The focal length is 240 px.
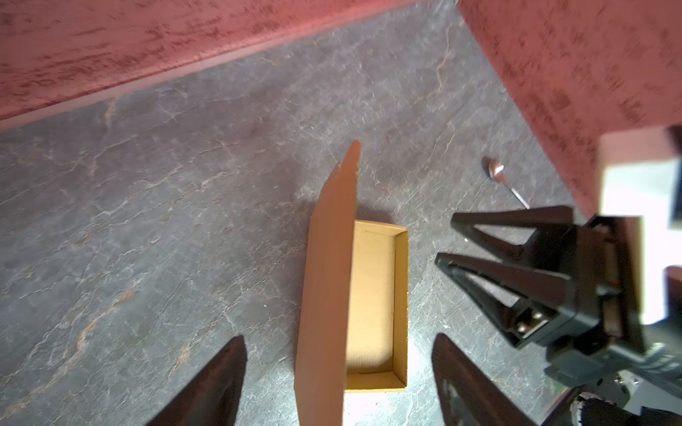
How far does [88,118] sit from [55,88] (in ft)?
0.18

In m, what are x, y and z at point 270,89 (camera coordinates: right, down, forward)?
(-0.112, -0.188, 0.398)

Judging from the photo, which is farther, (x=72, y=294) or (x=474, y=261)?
(x=72, y=294)

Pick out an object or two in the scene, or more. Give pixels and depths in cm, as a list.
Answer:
- metal spoon (496, 171): 44.9 cm

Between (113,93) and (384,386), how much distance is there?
1.752ft

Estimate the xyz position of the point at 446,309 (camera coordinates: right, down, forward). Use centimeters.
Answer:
(17.3, 14.7, 38.5)

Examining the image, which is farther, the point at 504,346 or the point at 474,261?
the point at 504,346

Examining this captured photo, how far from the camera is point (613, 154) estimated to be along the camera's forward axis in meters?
0.13

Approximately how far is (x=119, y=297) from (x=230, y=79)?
327mm

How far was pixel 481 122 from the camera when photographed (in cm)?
47.9

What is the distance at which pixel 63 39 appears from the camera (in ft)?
0.94

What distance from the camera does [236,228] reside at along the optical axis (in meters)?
0.34

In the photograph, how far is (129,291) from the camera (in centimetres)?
30.2

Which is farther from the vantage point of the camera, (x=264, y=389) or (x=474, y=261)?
(x=264, y=389)

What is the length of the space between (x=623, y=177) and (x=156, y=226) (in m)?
0.44

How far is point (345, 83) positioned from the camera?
430mm

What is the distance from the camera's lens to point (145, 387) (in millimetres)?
286

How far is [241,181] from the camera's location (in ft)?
1.17
